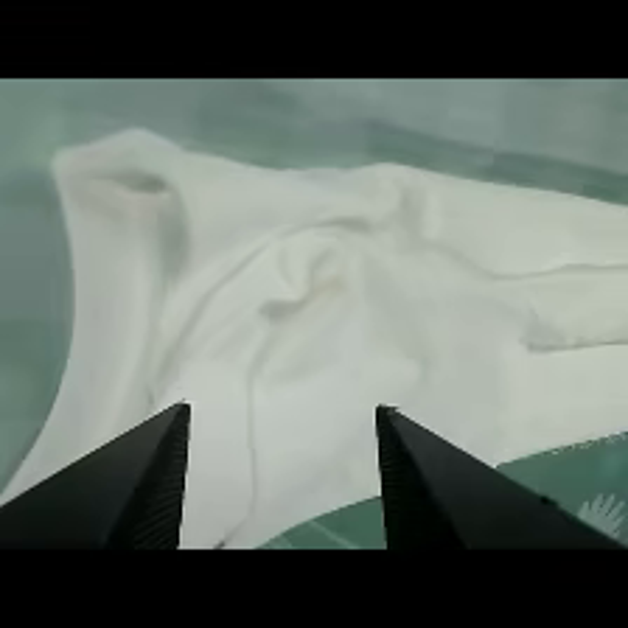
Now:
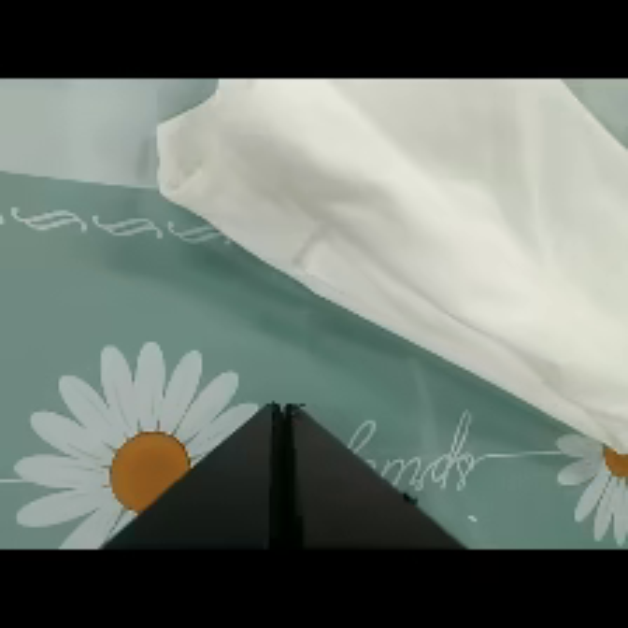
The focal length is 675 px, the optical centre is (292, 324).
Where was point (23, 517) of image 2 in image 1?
out of view
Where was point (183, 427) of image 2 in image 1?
out of view
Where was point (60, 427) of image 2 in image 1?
out of view
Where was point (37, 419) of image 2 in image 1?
out of view
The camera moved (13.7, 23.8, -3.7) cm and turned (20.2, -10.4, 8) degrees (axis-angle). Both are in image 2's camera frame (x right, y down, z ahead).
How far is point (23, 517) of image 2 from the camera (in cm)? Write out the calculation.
In image 1: out of view, so can't triangulate
Estimated depth: about 28.9 cm
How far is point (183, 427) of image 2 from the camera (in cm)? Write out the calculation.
In image 1: out of view, so can't triangulate
Estimated depth: about 31.9 cm
